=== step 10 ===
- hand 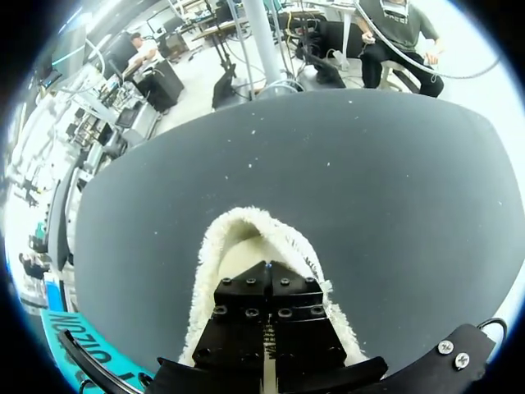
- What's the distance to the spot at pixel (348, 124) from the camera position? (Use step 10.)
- approximately 158 millimetres
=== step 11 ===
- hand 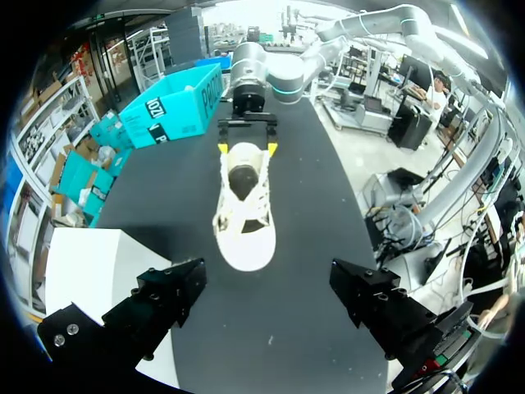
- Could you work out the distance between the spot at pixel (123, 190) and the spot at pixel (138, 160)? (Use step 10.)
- approximately 56 millimetres
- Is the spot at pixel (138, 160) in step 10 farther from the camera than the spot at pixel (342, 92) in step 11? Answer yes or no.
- no
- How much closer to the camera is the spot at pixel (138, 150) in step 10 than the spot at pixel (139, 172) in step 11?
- 156 millimetres
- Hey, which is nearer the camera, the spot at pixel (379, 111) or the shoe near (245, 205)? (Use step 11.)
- the shoe near (245, 205)
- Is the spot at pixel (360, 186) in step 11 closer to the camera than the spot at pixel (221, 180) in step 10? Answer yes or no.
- no
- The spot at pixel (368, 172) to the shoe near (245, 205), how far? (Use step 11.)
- approximately 1579 millimetres
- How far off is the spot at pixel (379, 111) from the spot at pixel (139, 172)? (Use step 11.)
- approximately 2343 millimetres
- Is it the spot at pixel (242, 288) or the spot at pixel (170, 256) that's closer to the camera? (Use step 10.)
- the spot at pixel (242, 288)
